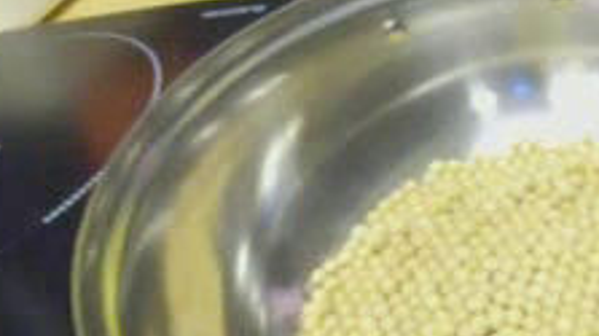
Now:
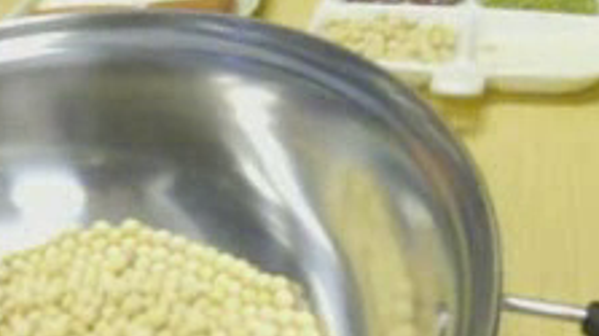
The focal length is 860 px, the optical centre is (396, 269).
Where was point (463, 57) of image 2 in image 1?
out of view
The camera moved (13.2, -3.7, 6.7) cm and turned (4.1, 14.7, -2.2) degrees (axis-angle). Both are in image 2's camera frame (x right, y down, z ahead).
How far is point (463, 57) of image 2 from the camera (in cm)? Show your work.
Match in image 1: out of view, so can't triangulate
Depth by eye: about 39.5 cm
